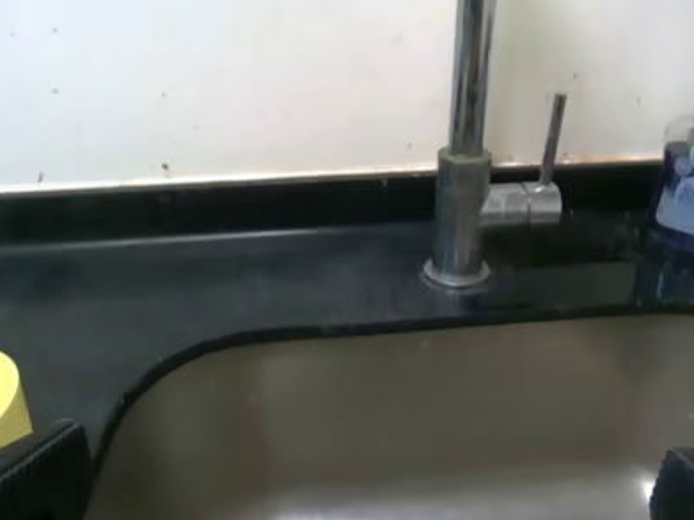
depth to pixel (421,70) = 46.8 centimeters
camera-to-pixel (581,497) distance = 44.9 centimeters
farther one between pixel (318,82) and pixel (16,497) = Pixel (318,82)
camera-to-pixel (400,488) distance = 45.0 centimeters
